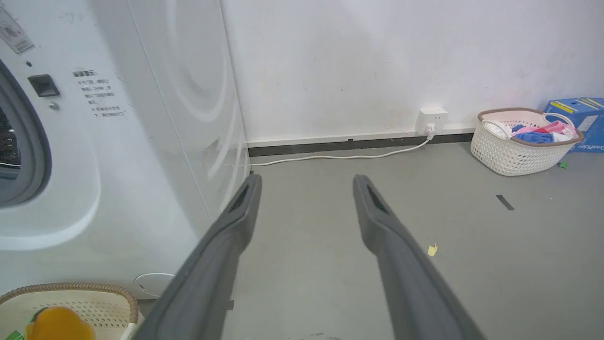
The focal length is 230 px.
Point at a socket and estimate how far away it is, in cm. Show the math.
Position in the image: (432, 114)
Opposite edges: (416, 121), (446, 121)
Apparent span = 446 - 416 = 30 px
Actual span: about 11.3 cm
Distance from the camera = focal length * actual span / apparent span = 230 * 11.3 / 30 = 86.6 cm
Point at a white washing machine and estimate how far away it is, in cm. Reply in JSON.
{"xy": [124, 159], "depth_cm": 27.4}
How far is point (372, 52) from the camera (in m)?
0.742
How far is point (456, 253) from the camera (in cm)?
61.1
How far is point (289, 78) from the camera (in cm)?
76.3
